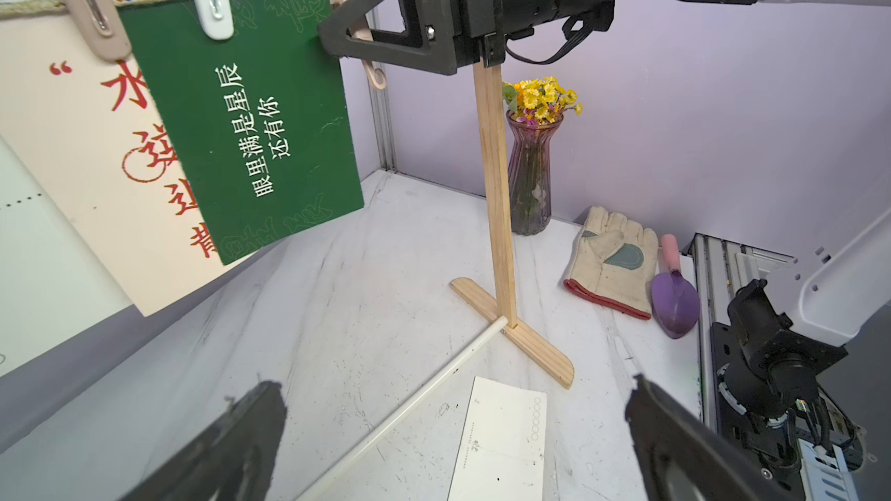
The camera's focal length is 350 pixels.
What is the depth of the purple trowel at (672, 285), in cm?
53.4
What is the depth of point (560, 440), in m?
0.397
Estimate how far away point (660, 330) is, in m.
0.511
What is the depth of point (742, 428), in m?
0.396
